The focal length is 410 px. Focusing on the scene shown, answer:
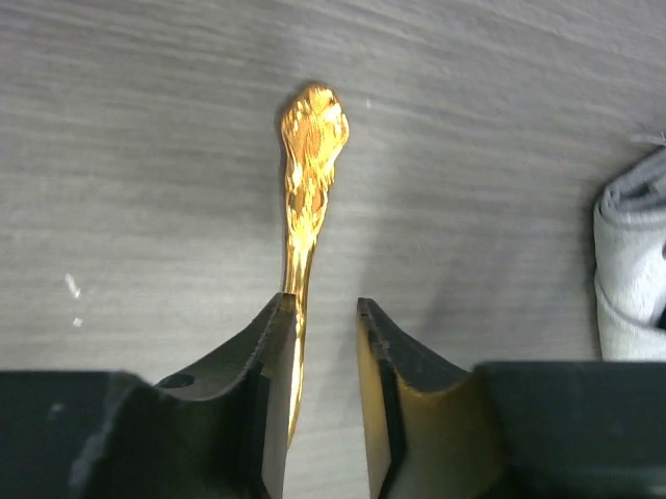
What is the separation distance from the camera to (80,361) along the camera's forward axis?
0.576ft

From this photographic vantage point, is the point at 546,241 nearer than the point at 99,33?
No

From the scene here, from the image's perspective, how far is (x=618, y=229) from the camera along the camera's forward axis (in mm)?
210

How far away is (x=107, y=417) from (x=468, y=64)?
0.569 feet

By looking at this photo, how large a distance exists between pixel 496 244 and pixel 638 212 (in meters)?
0.07

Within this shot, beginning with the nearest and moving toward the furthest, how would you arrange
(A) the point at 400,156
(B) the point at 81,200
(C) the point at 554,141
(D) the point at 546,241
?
(B) the point at 81,200 → (A) the point at 400,156 → (C) the point at 554,141 → (D) the point at 546,241

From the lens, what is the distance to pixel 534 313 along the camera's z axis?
0.859 feet

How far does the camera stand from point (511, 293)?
0.24 metres

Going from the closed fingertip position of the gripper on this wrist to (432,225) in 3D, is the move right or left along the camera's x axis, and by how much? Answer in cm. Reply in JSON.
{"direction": "right", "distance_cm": 5.1}

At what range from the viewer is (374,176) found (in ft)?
0.57

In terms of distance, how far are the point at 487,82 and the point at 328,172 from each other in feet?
0.25

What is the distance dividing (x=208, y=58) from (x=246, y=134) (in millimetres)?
28

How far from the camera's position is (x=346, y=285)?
0.20 metres

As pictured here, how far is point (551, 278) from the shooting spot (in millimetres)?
248

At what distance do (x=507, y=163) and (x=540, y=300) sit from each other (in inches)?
4.26

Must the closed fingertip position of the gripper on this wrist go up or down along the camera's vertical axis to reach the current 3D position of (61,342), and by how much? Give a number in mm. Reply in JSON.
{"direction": "down", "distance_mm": 20}

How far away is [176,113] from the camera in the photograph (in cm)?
13.9

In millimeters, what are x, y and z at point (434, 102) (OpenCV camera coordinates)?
(41, -61, 166)

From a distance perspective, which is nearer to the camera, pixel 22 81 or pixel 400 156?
pixel 22 81

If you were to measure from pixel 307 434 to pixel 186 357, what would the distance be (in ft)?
0.33

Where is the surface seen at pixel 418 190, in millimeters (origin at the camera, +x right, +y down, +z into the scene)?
(39, -28, 186)

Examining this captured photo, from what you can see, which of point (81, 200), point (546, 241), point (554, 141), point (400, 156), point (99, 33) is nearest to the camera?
point (99, 33)

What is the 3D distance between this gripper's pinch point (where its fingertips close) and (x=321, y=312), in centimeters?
5.7

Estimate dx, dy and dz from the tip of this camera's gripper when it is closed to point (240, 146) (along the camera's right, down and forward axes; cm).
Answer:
(-3.1, -5.7, 0.2)

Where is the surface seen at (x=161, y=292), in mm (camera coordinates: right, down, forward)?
(-73, 17, 171)

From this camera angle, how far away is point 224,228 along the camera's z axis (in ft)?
0.54

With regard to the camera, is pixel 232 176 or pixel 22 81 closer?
pixel 22 81
